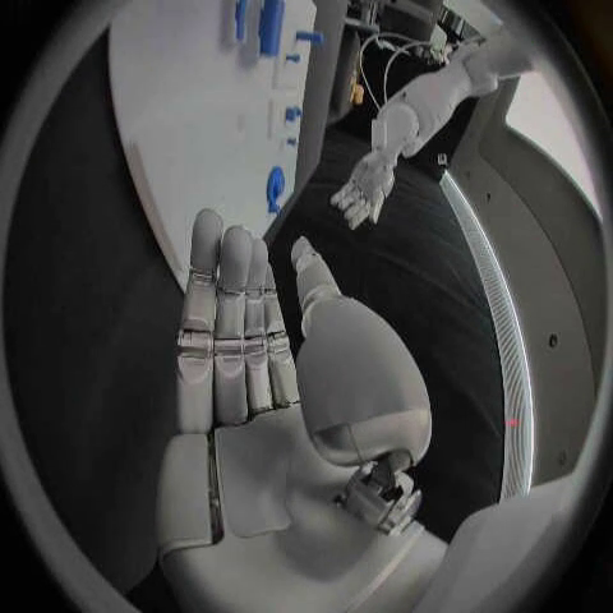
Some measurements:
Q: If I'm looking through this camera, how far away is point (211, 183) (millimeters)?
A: 155 millimeters.
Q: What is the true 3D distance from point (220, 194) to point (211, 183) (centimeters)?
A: 2.4 centimeters.
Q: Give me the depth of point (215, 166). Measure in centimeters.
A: 14.9 centimeters.
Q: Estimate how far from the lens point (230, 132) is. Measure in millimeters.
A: 148 millimeters.
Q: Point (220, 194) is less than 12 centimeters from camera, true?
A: No.
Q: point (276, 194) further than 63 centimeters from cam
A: No.
